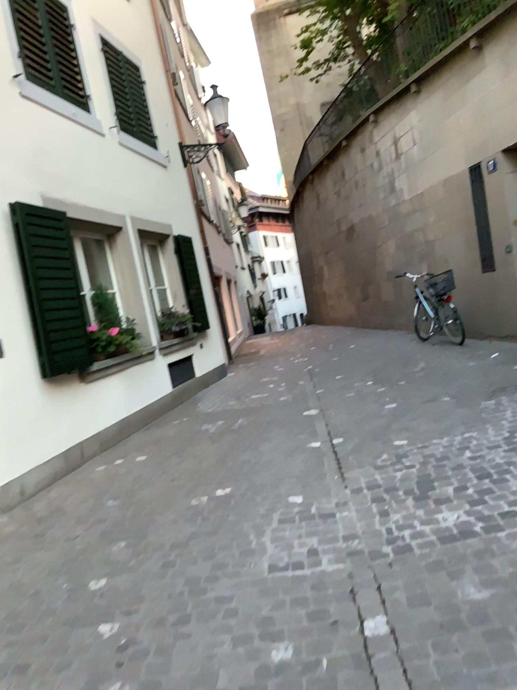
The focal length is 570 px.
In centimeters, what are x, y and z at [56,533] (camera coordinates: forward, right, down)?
(366, -128, 125)

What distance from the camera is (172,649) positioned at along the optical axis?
2.24 metres

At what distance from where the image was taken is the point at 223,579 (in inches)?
108

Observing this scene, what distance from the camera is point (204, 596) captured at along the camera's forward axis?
8.61 ft

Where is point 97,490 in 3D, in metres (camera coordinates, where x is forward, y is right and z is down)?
(4.38, -1.22, 1.17)

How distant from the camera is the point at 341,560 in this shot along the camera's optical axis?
276 cm

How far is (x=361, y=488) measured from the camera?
3.64m

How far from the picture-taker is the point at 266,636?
2.24m

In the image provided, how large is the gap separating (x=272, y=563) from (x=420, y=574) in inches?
28.8

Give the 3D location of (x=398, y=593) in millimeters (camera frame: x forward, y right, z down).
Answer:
(2389, 589, 1064)

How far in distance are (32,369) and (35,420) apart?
17.0 inches

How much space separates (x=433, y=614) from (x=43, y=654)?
1.59 meters

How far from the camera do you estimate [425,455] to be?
155 inches

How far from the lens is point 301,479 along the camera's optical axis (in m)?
4.00

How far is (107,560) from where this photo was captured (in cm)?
315
